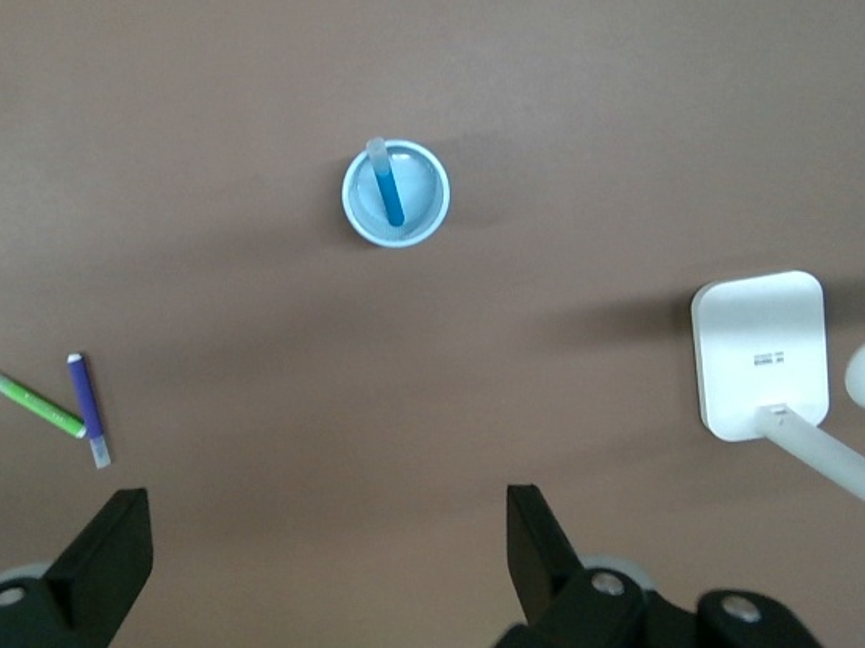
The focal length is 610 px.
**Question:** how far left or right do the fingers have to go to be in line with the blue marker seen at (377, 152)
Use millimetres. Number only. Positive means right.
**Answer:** 21

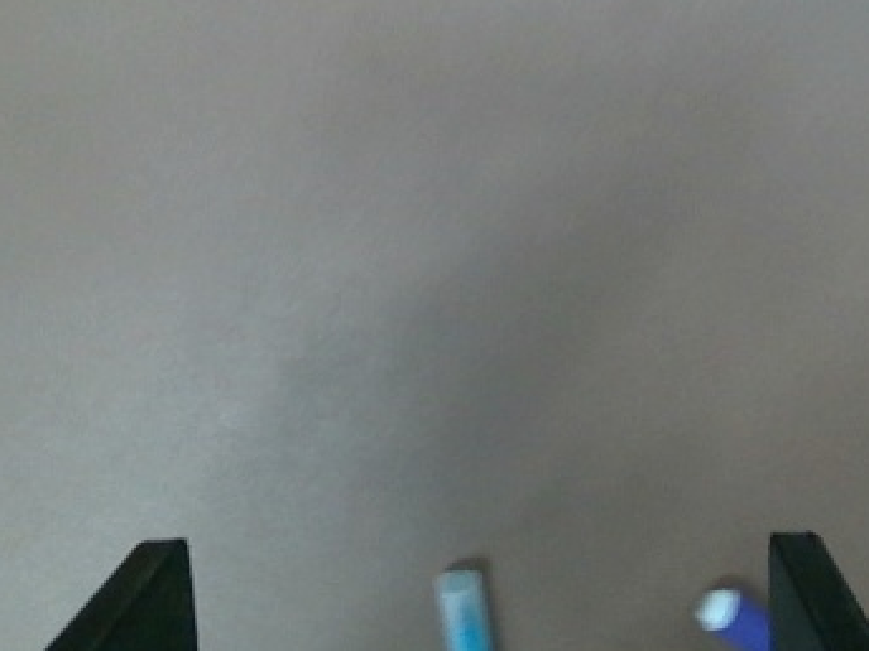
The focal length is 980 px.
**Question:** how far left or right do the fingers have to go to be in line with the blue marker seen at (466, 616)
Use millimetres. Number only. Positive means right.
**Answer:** -16

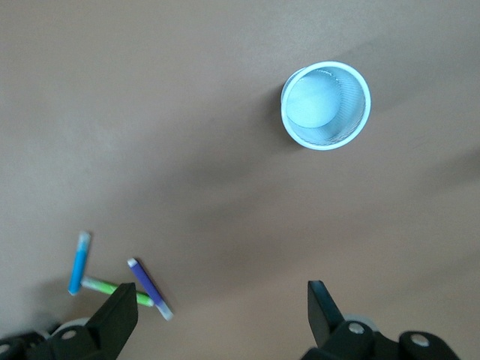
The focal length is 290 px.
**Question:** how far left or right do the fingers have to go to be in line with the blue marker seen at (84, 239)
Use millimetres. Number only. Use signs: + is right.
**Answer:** -256

